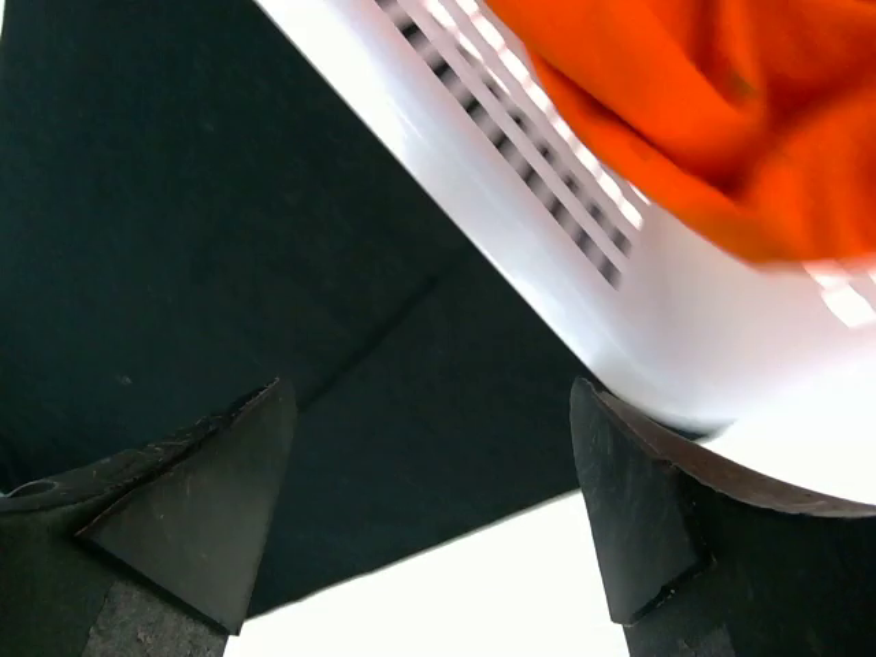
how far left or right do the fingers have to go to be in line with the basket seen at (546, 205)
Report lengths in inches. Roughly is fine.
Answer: Roughly 2 inches right for the basket seen at (546, 205).
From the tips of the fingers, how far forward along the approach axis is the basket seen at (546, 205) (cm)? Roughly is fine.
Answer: 10 centimeters along the approach axis.
